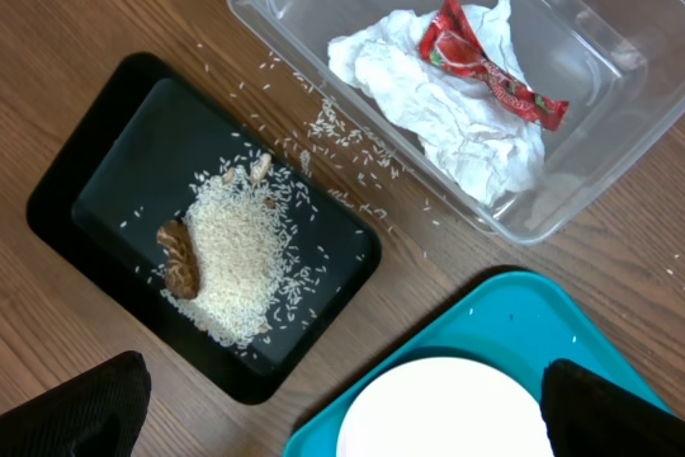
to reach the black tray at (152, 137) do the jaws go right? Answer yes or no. No
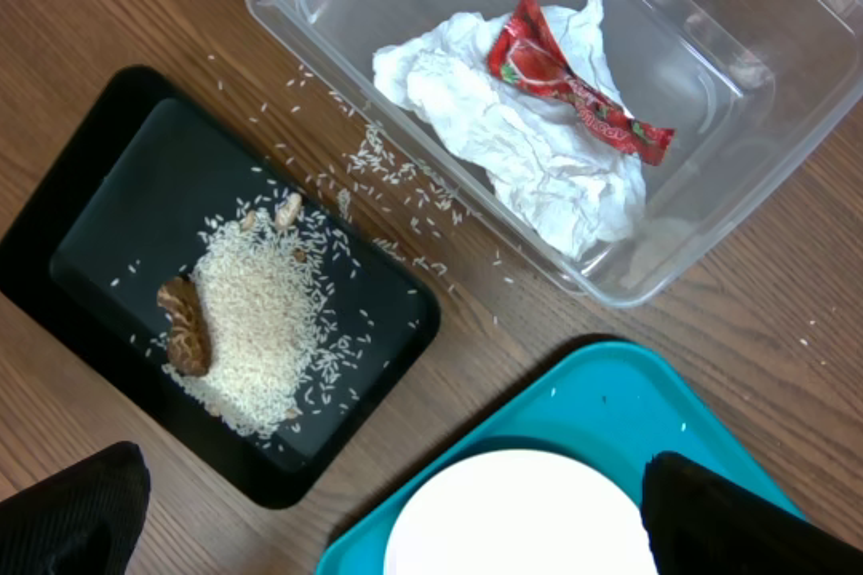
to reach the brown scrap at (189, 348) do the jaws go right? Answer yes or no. No
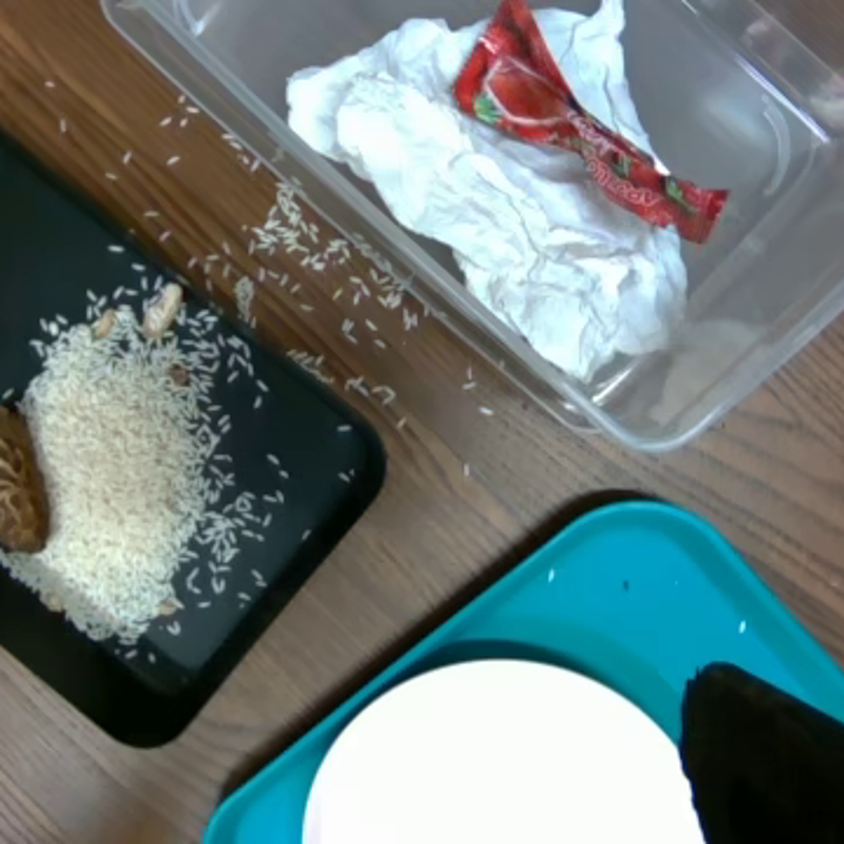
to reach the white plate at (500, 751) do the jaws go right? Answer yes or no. Yes
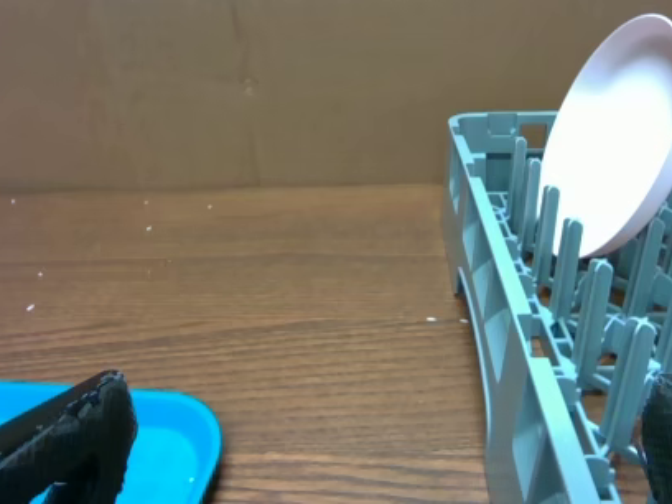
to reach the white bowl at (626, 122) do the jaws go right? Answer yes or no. Yes
